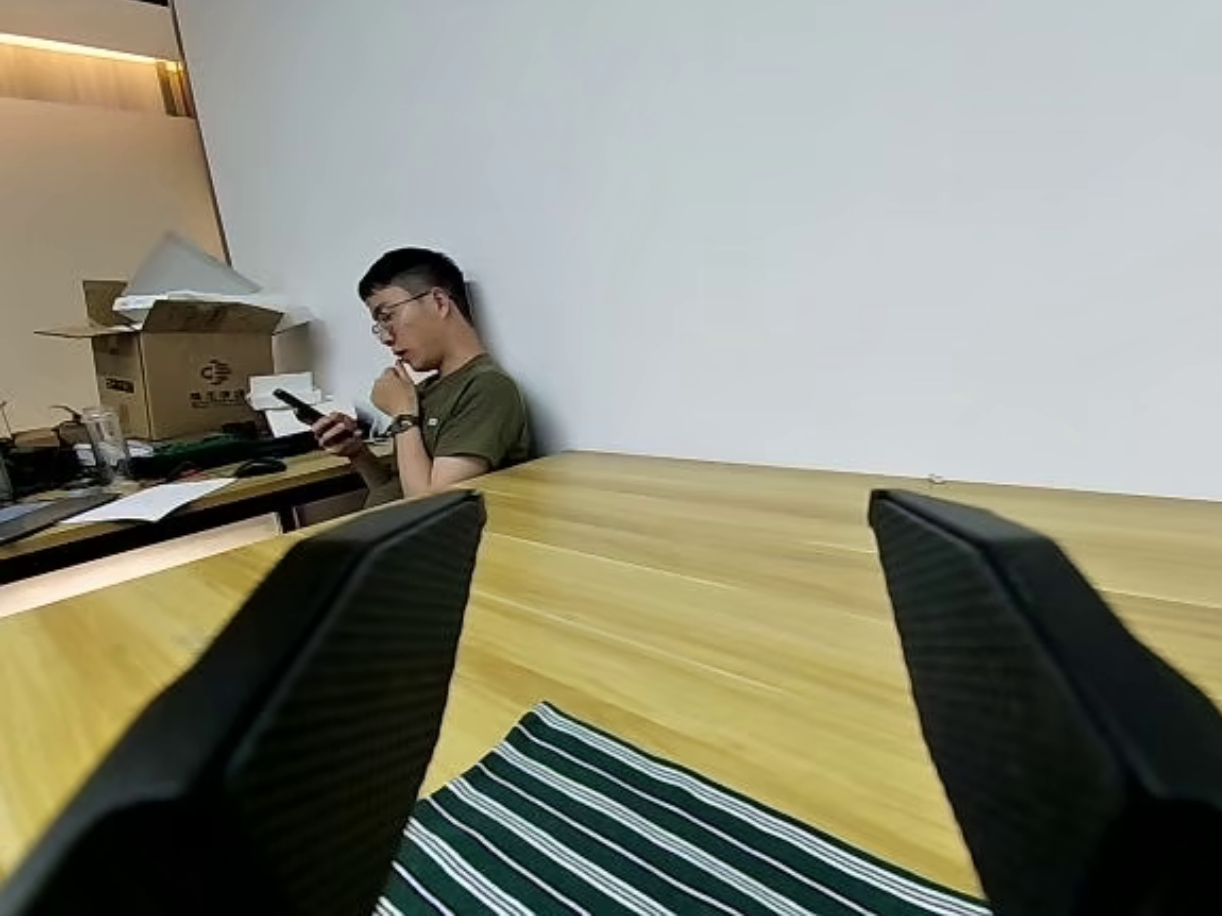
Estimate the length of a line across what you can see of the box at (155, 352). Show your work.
Physical size ≈ 31.3 cm
Edges: (141, 436), (164, 300)
Size in the image = √((164 − 141)² + (436 − 300)²) = 138 px
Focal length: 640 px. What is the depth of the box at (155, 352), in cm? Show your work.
Distance from the camera = focal length × physical size / size in the image = 640 × 31.3 / 138 = 145.2 cm
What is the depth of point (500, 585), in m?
0.651
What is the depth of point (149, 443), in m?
1.450
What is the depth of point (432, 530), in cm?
8.6
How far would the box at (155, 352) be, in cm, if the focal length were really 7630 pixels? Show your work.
Distance from the camera = focal length × physical size / size in the image = 7630 × 31.3 / 138 = 1730.6 cm
